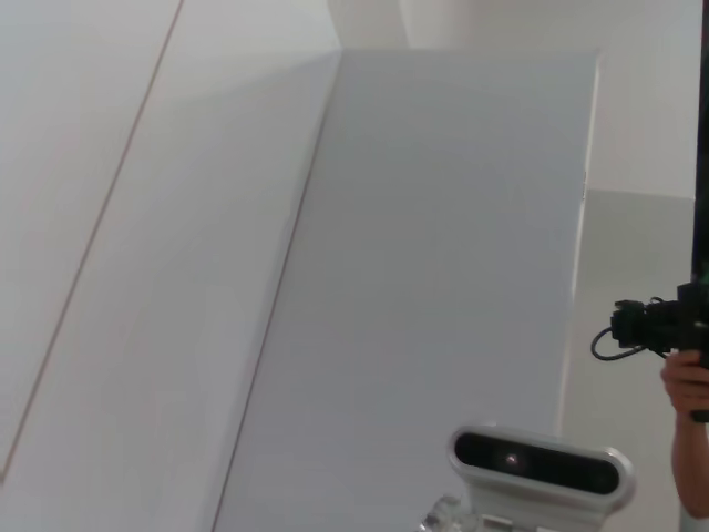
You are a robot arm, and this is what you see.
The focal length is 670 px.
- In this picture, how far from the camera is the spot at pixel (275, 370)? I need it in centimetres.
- 86.9 centimetres.
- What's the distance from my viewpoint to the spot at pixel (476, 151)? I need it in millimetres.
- 951 millimetres.
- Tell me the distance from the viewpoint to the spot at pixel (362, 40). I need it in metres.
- 1.227 metres.
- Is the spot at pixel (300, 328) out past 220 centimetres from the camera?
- No.
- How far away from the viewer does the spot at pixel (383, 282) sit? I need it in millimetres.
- 893 millimetres.
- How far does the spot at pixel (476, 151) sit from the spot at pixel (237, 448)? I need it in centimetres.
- 51.4 centimetres.
